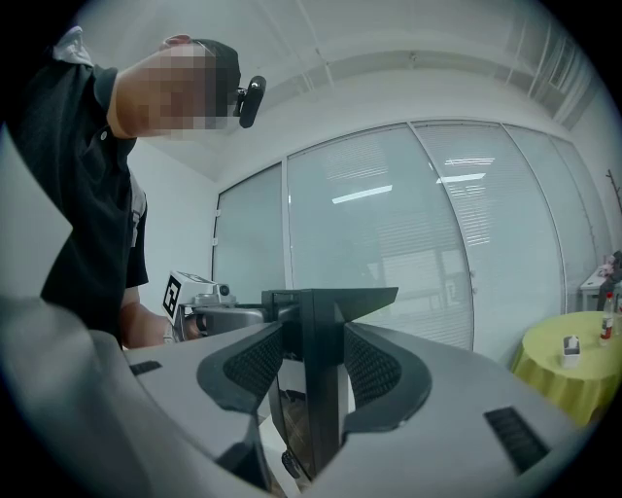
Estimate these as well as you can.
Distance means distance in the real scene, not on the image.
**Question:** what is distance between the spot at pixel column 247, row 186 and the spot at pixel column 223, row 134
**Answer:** About 1354 millimeters, straight-line.

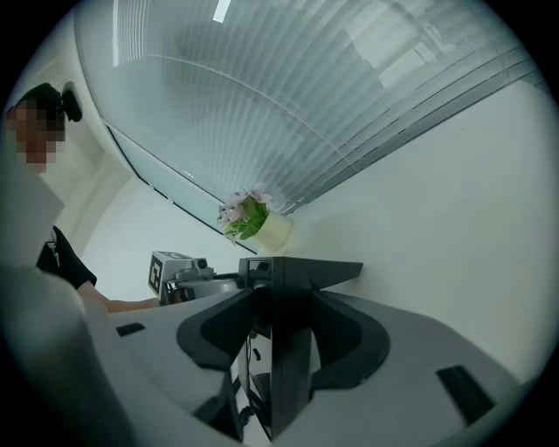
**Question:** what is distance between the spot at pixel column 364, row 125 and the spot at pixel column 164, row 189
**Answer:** About 1555 millimeters, straight-line.

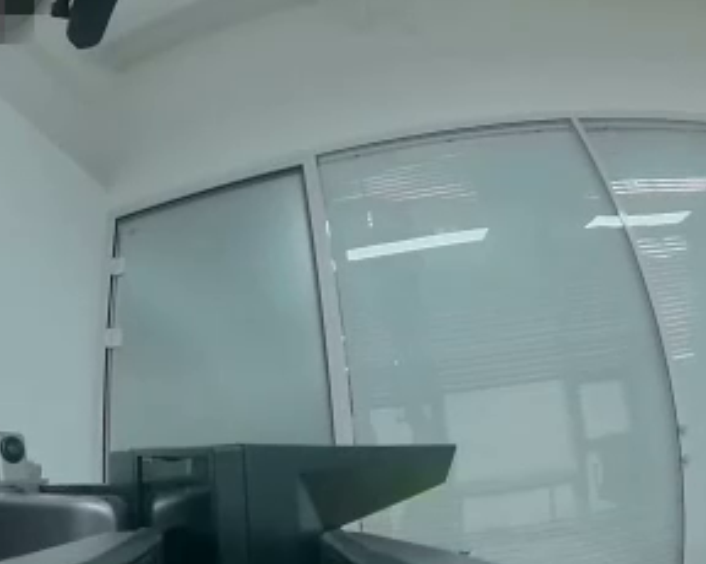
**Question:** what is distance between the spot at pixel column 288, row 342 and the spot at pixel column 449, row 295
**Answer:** About 557 millimeters, straight-line.

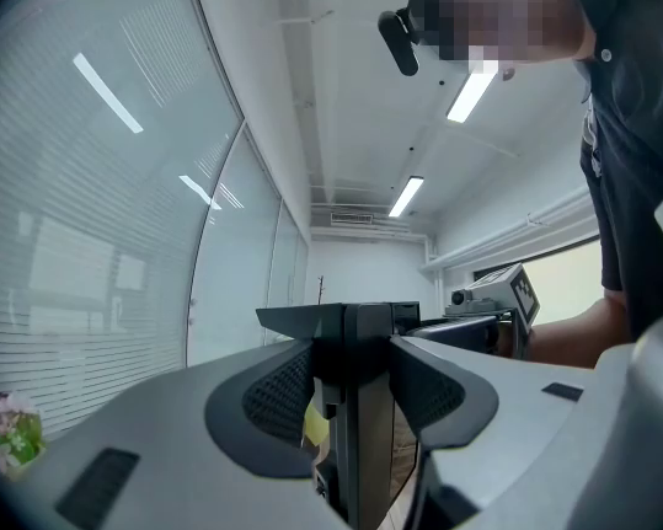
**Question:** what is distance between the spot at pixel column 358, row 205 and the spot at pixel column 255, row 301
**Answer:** About 2723 millimeters, straight-line.

